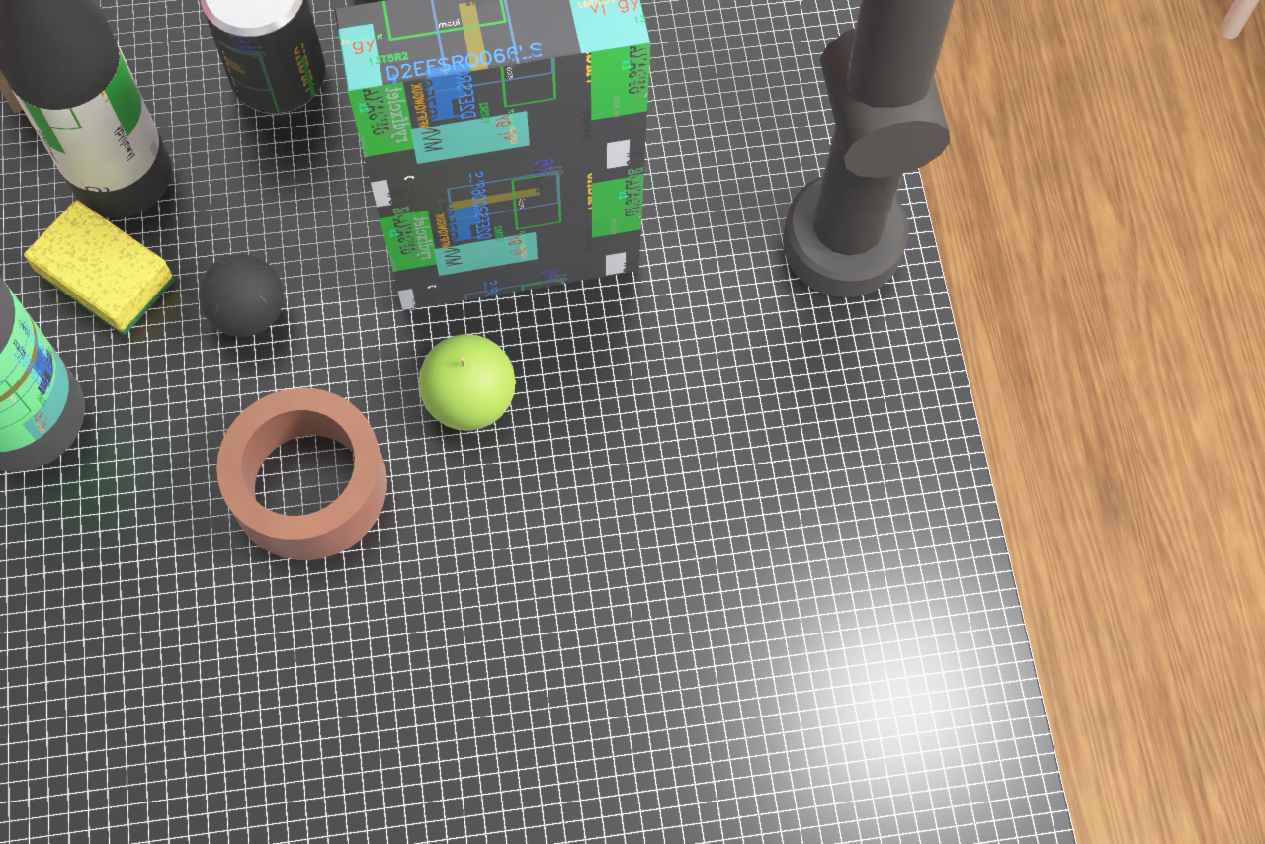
- depth of the spot at pixel x=1019, y=297: 221.6 centimetres
- depth of the sponge at x=99, y=267: 120.9 centimetres
- depth of the spot at pixel x=604, y=107: 103.2 centimetres
- depth of the box at x=500, y=139: 104.3 centimetres
- depth of the ball at x=241, y=295: 117.6 centimetres
- depth of the spot at pixel x=543, y=16: 98.1 centimetres
- point-to-point distance the ball at x=241, y=295–the spot at pixel x=352, y=146: 17.3 centimetres
